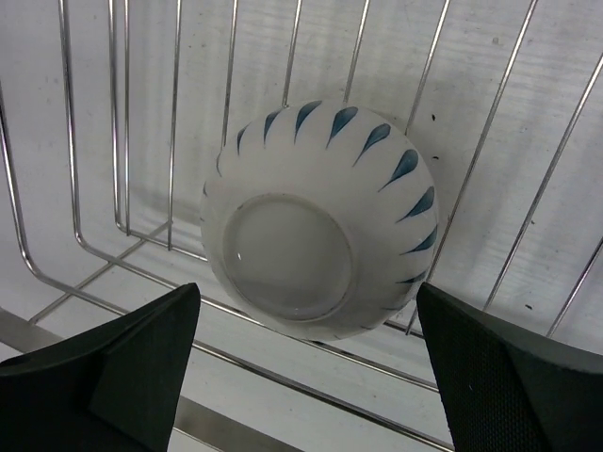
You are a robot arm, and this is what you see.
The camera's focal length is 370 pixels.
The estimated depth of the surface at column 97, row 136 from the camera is 25 centimetres.
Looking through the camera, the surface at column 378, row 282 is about 14 centimetres away.
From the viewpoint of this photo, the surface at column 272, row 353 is 27 centimetres away.
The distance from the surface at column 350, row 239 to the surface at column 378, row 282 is 2 centimetres.
